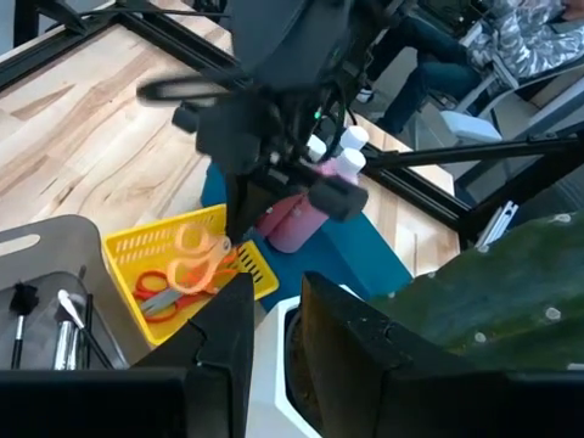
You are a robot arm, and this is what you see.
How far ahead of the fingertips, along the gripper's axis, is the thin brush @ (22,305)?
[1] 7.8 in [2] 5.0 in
1
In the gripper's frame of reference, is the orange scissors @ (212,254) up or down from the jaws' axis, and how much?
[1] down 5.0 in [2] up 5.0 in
1
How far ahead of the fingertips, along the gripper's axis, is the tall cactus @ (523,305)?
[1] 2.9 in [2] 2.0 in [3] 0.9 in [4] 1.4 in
2
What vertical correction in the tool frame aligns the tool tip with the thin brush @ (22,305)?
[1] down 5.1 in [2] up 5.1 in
1
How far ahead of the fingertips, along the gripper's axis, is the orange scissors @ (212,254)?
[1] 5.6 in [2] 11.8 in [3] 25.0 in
2
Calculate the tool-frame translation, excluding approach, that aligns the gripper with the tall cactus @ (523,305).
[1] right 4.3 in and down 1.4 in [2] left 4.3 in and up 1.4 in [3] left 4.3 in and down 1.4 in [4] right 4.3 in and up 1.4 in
1
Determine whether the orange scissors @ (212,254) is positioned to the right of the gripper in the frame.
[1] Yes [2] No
2
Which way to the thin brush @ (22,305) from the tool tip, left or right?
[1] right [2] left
2
